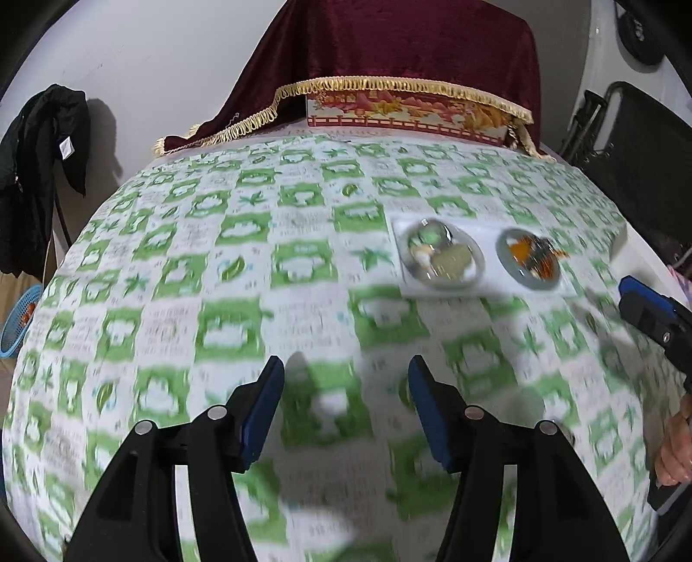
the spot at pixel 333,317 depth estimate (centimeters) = 15.5
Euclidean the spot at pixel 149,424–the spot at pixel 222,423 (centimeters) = 2.7
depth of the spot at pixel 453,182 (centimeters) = 26.7
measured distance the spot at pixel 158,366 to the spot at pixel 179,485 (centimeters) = 7.0
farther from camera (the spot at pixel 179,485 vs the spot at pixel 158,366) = spot at pixel 158,366
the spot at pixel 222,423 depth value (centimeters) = 6.8
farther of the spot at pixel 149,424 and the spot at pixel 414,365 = spot at pixel 414,365
